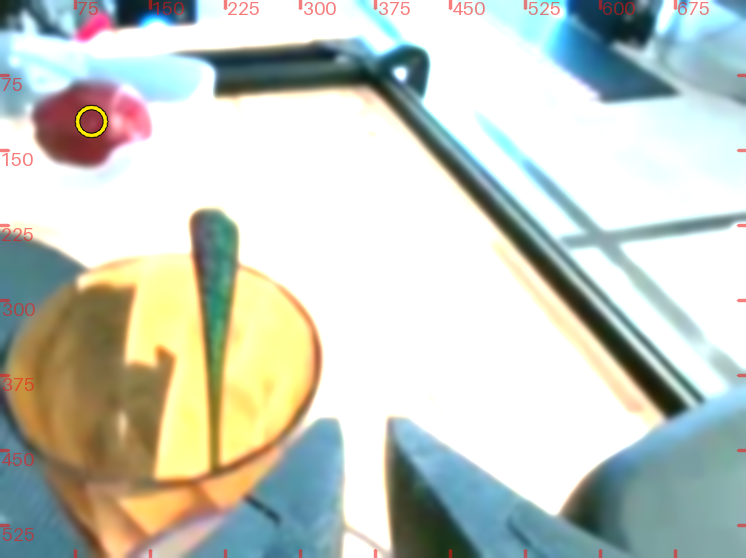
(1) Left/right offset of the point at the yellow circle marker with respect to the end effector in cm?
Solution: 17.2 cm to the left
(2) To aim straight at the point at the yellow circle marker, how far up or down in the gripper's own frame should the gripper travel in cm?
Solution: 3.6 cm up
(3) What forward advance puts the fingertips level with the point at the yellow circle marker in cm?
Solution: 40.4 cm
